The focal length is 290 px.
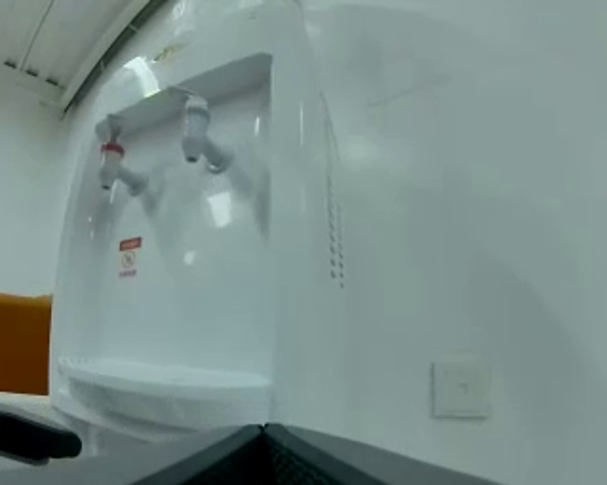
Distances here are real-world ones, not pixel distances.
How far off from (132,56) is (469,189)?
227.5 cm

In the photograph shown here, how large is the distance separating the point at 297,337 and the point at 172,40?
14.42 inches

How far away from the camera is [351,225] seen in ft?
1.757

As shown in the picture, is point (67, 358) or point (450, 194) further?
point (450, 194)

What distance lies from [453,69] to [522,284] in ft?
1.377

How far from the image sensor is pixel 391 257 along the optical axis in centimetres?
48.5

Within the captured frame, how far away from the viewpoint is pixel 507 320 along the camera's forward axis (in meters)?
0.374

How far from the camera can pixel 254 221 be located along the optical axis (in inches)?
9.27

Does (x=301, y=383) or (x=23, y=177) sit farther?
(x=23, y=177)

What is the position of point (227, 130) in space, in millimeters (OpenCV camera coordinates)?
(-72, -112, 273)

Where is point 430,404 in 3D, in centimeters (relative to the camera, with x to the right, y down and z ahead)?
(20.3, 24.0, 38.5)

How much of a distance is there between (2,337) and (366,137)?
0.833 metres

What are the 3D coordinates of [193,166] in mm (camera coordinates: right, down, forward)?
(-108, -78, 274)

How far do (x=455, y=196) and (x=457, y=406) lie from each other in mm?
328

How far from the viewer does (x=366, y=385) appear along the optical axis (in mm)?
440

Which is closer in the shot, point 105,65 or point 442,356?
point 442,356

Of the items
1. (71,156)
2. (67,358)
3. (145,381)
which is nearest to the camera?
(145,381)

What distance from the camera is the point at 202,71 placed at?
26.0 cm

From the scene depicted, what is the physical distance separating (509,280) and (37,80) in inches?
149.30

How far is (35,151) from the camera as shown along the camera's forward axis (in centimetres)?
204.9

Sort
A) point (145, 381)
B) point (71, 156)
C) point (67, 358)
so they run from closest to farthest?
point (145, 381), point (67, 358), point (71, 156)

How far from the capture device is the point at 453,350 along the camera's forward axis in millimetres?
397

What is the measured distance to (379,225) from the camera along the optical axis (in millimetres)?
511
